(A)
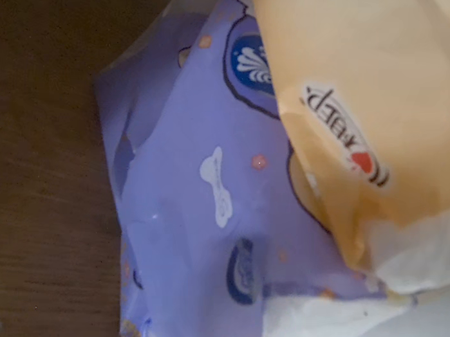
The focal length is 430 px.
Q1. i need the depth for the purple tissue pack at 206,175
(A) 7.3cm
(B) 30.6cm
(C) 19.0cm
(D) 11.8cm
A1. (D) 11.8cm

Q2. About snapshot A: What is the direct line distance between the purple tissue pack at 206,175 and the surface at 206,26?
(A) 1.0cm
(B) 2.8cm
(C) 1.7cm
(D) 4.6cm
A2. (D) 4.6cm

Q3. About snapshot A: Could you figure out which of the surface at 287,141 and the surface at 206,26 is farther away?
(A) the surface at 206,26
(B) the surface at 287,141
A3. (A) the surface at 206,26

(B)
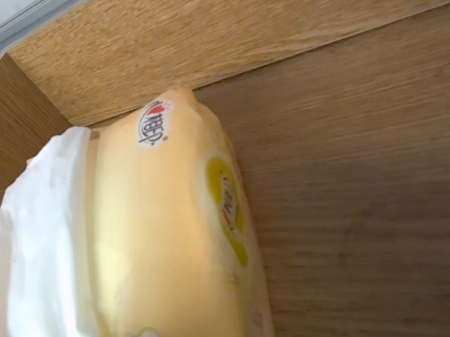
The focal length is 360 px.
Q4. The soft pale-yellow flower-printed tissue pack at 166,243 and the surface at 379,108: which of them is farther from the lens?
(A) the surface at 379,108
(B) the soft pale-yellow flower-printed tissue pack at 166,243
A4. (A) the surface at 379,108

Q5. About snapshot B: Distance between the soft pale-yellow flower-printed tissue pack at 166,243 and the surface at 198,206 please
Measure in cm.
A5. 1.4cm

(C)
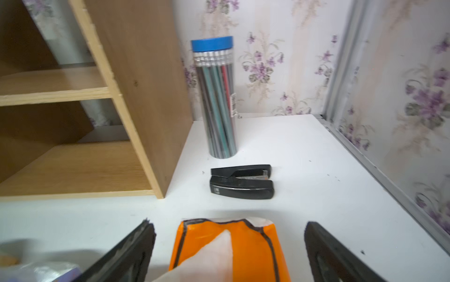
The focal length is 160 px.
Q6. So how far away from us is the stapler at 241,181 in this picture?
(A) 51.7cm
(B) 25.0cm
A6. (B) 25.0cm

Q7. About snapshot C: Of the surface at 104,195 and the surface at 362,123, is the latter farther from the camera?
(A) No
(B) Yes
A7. (B) Yes

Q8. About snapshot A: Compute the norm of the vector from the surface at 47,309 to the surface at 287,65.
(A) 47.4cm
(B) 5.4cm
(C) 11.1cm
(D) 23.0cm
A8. (C) 11.1cm

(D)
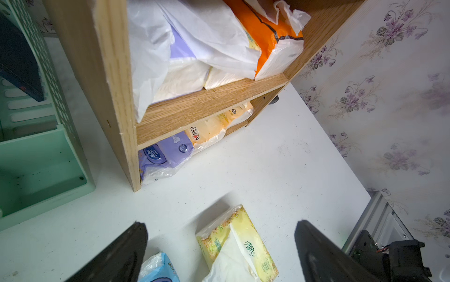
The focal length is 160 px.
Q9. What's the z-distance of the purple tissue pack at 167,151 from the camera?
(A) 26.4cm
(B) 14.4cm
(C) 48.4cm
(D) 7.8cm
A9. (A) 26.4cm

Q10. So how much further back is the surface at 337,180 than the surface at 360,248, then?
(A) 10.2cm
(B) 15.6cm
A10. (A) 10.2cm

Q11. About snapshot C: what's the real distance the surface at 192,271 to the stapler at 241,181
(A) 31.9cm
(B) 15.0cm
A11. (B) 15.0cm

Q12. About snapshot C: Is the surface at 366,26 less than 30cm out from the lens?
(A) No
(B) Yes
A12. (A) No

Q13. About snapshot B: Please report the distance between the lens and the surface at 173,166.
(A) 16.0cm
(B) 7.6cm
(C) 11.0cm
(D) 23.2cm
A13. (C) 11.0cm

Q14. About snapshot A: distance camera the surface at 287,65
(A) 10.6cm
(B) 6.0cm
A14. (A) 10.6cm

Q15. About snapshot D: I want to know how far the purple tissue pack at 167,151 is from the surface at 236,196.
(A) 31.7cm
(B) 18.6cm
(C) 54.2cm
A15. (B) 18.6cm

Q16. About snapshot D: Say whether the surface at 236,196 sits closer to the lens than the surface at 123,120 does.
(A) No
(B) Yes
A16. (A) No

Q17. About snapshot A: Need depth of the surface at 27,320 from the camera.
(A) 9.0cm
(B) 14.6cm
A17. (B) 14.6cm

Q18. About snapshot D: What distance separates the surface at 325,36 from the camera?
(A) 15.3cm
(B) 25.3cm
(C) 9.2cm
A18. (B) 25.3cm

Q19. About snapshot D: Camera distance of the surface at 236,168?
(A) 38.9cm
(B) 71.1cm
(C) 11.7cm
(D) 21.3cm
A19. (A) 38.9cm

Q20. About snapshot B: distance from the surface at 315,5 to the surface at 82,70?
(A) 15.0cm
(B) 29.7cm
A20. (A) 15.0cm

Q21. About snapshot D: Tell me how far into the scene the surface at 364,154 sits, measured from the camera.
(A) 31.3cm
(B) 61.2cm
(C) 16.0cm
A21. (B) 61.2cm

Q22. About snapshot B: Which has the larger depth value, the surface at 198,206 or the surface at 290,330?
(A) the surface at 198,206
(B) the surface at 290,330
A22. (B) the surface at 290,330

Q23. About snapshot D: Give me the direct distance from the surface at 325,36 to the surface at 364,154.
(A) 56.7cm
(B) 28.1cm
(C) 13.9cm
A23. (A) 56.7cm

